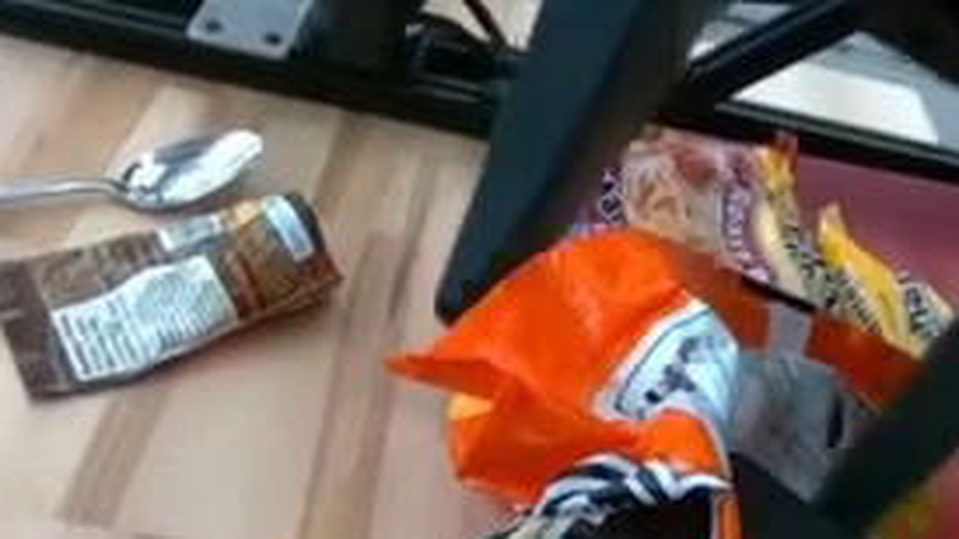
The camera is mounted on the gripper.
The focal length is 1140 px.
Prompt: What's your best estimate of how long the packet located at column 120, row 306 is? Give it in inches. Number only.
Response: 4.9

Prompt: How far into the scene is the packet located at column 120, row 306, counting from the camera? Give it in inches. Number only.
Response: 17.1

